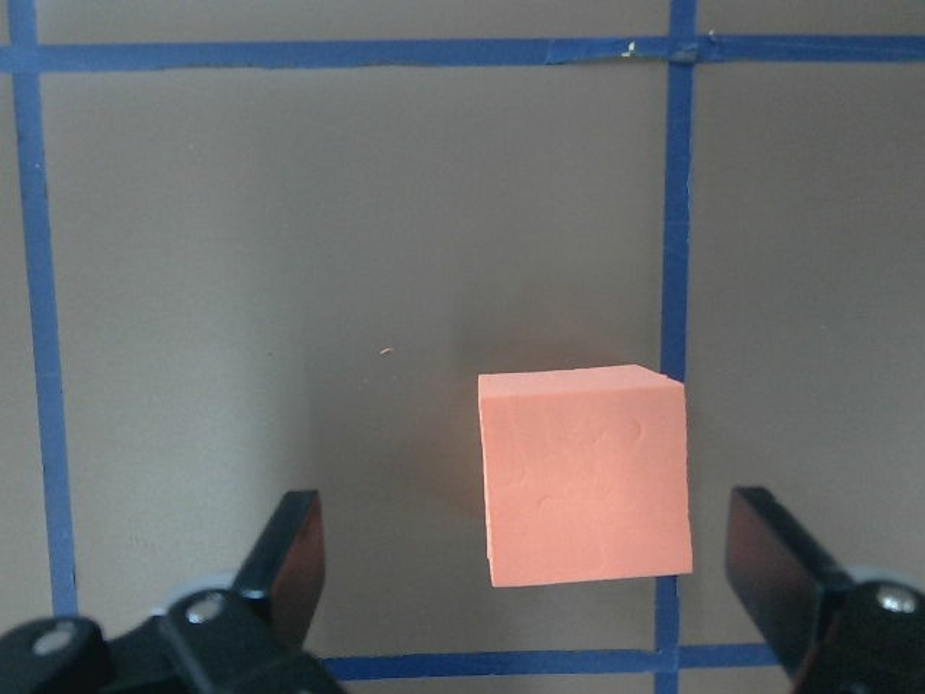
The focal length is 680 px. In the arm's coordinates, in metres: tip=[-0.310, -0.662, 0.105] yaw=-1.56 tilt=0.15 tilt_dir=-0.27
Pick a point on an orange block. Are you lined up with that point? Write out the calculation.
Orange block: at (583, 444)
Where the gripper would land: (509, 464)
Gap right in the image ≈ 0.022 m
Gap up in the image ≈ 0.006 m
Image right, in the arm's axes = (cos(yaw), sin(yaw)) = (cos(-1.56), sin(-1.56)) = (0.011, -1.000)
Image up, in the arm's axes = (-sin(yaw), cos(yaw)) = (1.000, 0.011)
Move = gap right * image right + gap up * image up = 0.022 * (0.011, -1.000) + 0.006 * (1.000, 0.011) = (0.006, -0.022) m
Goal = tip + move = (-0.310, -0.662) + (0.006, -0.022) = (-0.304, -0.684) m
Length of the move = sqrt(0.006^2 + (-0.022)^2) = 0.023 m
Lined up (within 0.02 m)? 0.023 >= 0.02, so no
